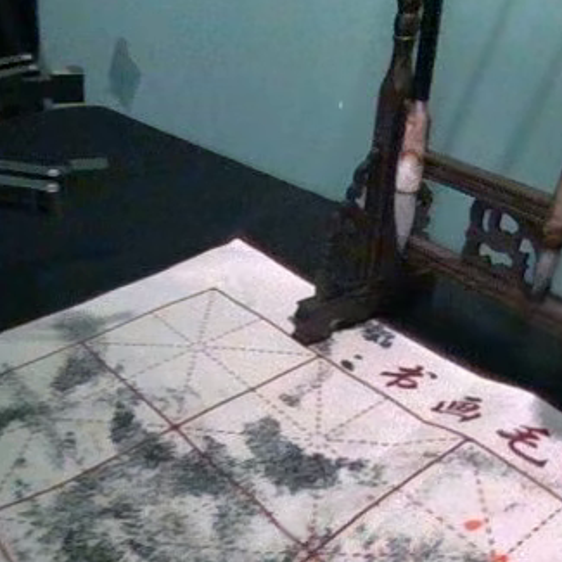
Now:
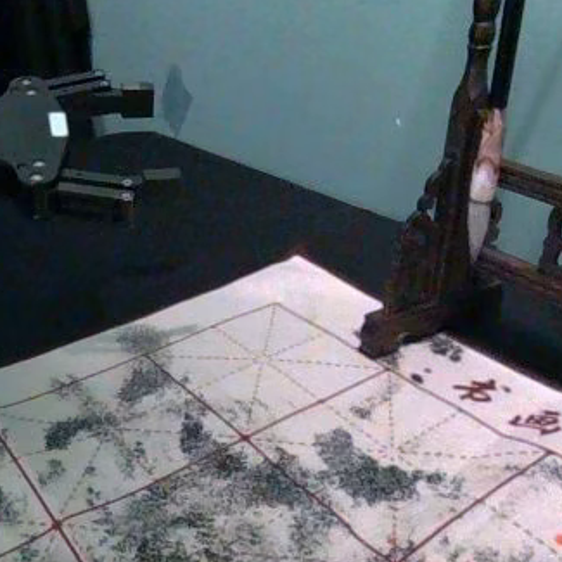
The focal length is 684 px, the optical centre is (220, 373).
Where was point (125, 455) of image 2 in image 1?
[55, 446]
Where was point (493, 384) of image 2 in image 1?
[420, 371]
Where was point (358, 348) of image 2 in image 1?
[292, 334]
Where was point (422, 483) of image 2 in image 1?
[345, 471]
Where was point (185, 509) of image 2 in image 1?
[112, 499]
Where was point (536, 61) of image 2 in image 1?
[469, 47]
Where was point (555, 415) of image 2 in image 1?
[476, 402]
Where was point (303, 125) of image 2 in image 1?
[248, 104]
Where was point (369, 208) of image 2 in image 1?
[312, 189]
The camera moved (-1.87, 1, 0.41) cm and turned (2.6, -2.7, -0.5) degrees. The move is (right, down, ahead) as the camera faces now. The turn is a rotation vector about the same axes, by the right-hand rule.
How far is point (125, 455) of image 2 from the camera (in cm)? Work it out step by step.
Same point in image 1: (55, 446)
Lens distortion: small
With the camera's turn undone = (55, 446) rotated by (-2.6, 2.7, 0.5) degrees = (87, 475)
Parallax in x = 87 − 125 = -38 px
Pixels from centre = 87 − 220 = -133 px
Depth = (focal length × move right − pixels from centre × move ahead) ÷ parallax = (684 × (-1.87) − (-133) × 0.41) ÷ (-38) = (-1279.08 − (-54.53)) ÷ (-38) = -1224.55 ÷ (-38) = 32.2 cm
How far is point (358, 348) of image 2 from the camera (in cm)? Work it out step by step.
Same point in image 1: (292, 334)
Lens distortion: small
With the camera's turn undone = (292, 334) rotated by (-2.6, 2.7, 0.5) degrees = (325, 366)
Parallax in x = 325 − 358 = -33 px
Pixels from centre = 325 − 220 = 105 px
Depth = (focal length × move right − pixels from centre × move ahead) ÷ parallax = (684 × (-1.87) − 105 × 0.41) ÷ (-33) = (-1279.08 − 43.05) ÷ (-33) = -1322.13 ÷ (-33) = 40.1 cm
